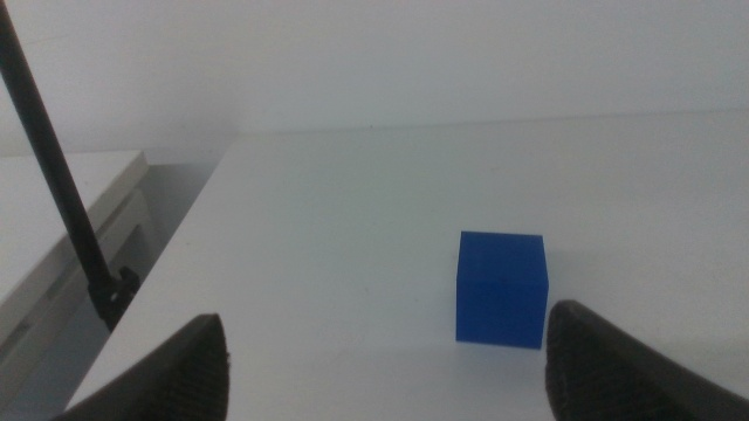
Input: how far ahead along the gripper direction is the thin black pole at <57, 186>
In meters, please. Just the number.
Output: 0.295
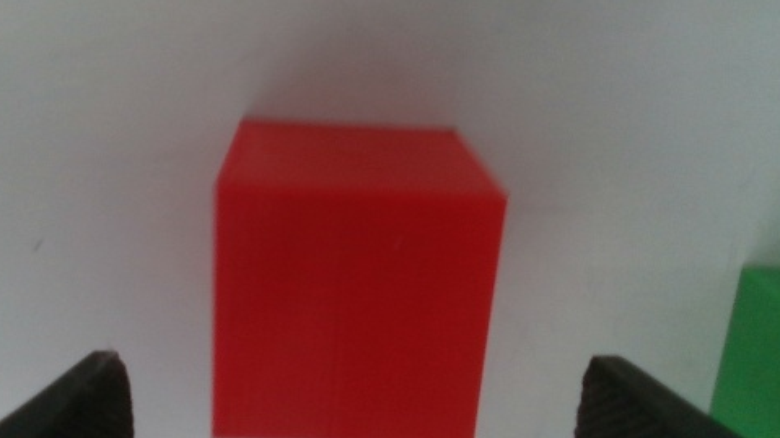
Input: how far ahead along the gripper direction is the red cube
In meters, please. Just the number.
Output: 0.020
